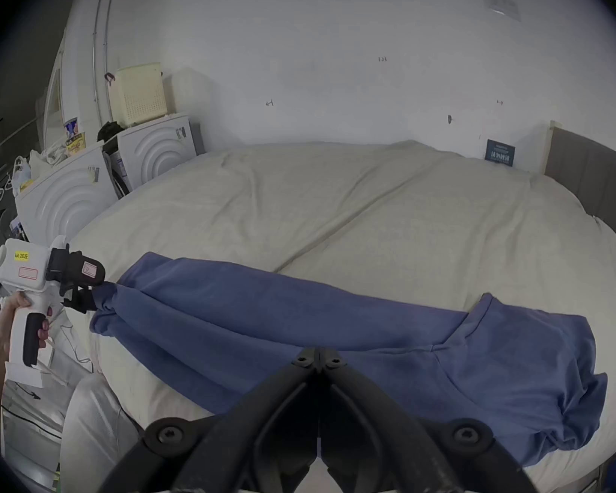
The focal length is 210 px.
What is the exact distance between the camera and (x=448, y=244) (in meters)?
0.275

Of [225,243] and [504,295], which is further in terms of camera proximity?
[225,243]

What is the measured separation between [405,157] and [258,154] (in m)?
0.600

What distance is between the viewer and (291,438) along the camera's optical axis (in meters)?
0.061

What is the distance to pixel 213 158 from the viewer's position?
946 millimetres

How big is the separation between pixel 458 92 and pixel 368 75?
44.9 centimetres

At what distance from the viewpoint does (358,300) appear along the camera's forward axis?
0.637ft

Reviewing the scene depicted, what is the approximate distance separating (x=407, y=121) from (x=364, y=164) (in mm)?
559

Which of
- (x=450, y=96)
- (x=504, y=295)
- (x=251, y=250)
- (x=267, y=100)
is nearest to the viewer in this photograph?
(x=504, y=295)

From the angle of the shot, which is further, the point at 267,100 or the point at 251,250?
the point at 267,100

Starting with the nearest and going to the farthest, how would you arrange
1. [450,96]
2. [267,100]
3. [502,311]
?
[502,311] → [450,96] → [267,100]

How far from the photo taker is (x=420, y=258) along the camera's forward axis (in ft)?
0.857

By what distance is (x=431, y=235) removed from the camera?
11.69 inches

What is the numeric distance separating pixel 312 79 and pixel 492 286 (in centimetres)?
119.7

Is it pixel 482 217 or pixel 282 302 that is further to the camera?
pixel 482 217

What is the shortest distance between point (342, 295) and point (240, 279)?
4.53 inches

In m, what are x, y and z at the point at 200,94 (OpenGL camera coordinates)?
(-0.781, 1.089, -1.162)

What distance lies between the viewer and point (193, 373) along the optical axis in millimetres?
158

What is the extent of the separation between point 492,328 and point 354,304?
5.76 inches

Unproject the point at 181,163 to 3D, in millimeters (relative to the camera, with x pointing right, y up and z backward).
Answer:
(-849, 561, -1210)

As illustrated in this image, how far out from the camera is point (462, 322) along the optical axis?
0.164 meters

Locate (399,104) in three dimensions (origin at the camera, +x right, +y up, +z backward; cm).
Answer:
(43.8, 70.4, -83.7)

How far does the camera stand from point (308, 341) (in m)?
0.164
